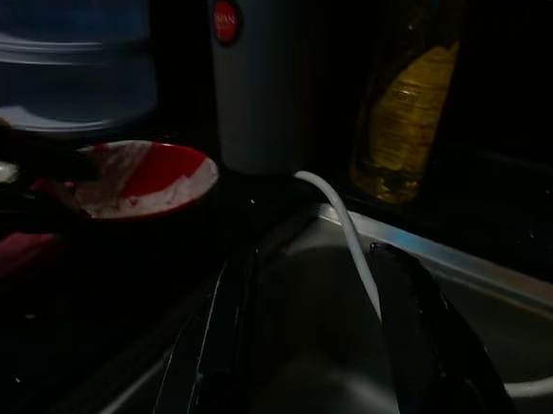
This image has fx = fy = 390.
1. Is the camera more than 30 cm away from the surface at 220,71? Answer yes or no.
yes
2. Where along the depth axis is the surface at 258,208, counting from the camera? Tell me briefly.
Around 39.3 cm.
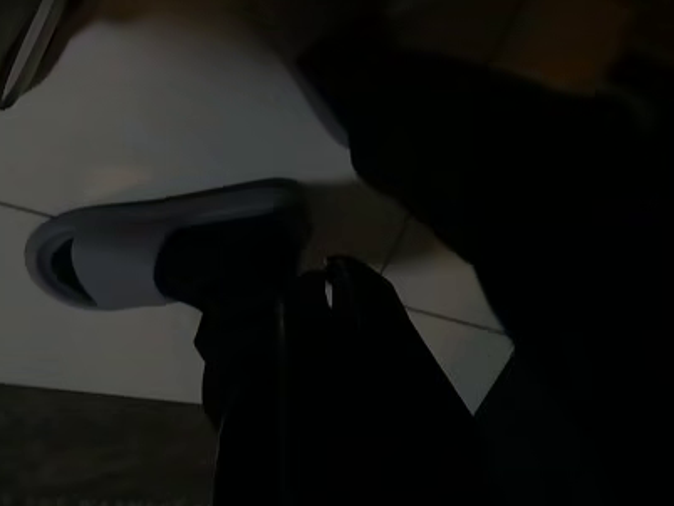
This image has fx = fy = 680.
3. Is the camera more than 100 cm away from the surface at 54,468? Answer yes or no.
no
4. Where along the depth axis is the surface at 279,186, counting from the camera? Tell me briefly.
Around 62.9 cm.
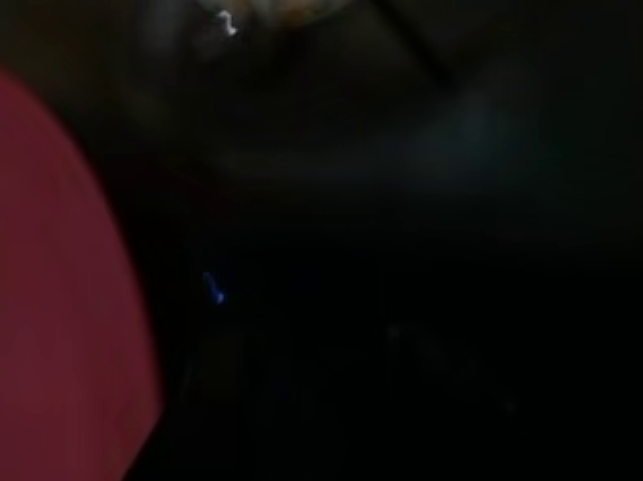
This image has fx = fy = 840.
5. Is the camera more than 20 cm away from the surface at 130,41? Answer yes or no.
yes
6. Where along the depth axis is the surface at 144,48, counting from the camera? Tell me briefly.
Around 47.3 cm.
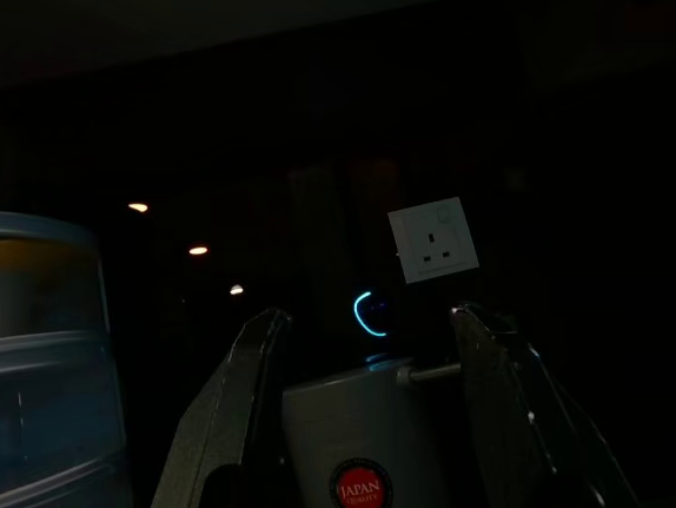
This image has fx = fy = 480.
7. Is the camera more than 69 cm away from the surface at 320,408? Answer yes or no.
no
8. Where along the depth axis is the surface at 230,404, counting from the camera? Tell me briefly.
Around 7.4 cm.
